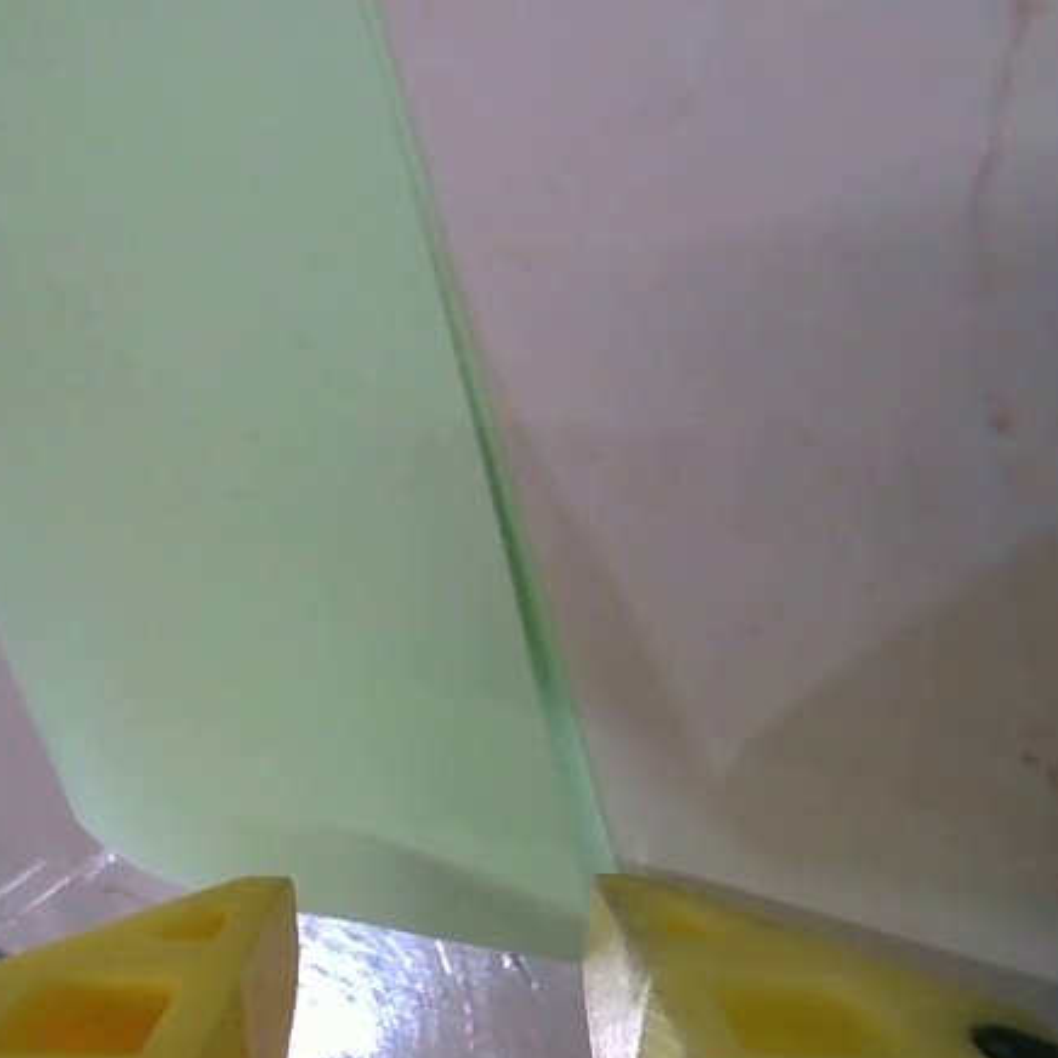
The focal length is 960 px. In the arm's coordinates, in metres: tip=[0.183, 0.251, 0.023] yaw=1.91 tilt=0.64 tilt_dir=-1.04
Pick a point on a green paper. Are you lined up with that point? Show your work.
Green paper: pixel (129, 229)
Spot straight below the gripper: (516, 839)
Offset right in the image ≈ -0.048 m
Offset up in the image ≈ 0.057 m
Image right, in the arm's axes = (cos(yaw), sin(yaw)) = (cos(1.91), sin(1.91)) = (-0.333, 0.943)
Image up, in the arm's axes = (-sin(yaw), cos(yaw)) = (-0.943, -0.333)
Move = offset right × image right + offset up × image up = -0.048 × (-0.333, 0.943) + 0.057 × (-0.943, -0.333) = (-0.038, -0.064) m
New position = tip + move = (0.183, 0.251) + (-0.038, -0.064) = (0.145, 0.187) m
Length of the move = √((-0.038)² + (-0.064)²) = 0.074 m
Lined up (within 0.02 m)? 0.074 ≥ 0.02, so no
